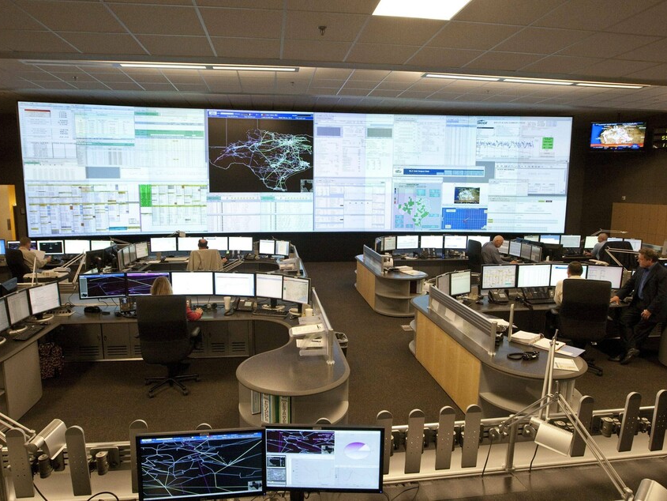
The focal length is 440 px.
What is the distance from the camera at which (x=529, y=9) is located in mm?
3398

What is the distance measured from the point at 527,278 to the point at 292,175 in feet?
18.3

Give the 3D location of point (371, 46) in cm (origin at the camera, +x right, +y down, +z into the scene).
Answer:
(38, -204, 439)

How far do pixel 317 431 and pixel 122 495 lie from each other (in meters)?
0.87

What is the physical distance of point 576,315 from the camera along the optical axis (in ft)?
14.5

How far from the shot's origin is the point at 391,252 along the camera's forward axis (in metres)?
8.49

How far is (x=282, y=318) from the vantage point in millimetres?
4504

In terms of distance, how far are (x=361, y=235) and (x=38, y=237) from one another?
668 cm

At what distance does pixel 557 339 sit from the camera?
4586mm

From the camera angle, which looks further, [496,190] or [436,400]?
[496,190]

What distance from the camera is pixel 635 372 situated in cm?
472

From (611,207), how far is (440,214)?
5084mm

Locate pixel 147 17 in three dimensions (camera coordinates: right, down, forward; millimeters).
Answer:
(-1546, -1928, 3614)

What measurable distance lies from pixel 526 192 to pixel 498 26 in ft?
22.7

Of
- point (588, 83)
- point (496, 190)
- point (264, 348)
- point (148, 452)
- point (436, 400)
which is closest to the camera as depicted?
point (148, 452)

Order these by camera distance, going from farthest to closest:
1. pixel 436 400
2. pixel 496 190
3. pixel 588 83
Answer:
pixel 496 190 → pixel 588 83 → pixel 436 400

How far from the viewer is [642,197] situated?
1081cm

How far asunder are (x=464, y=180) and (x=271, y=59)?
241 inches

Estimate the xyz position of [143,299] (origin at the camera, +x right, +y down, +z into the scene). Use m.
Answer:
(-1.64, 0.42, 3.76)

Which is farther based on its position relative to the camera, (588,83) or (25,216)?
(25,216)

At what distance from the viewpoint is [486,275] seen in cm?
519

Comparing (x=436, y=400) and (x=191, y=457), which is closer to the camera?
(x=191, y=457)

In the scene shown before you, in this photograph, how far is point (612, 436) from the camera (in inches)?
85.4
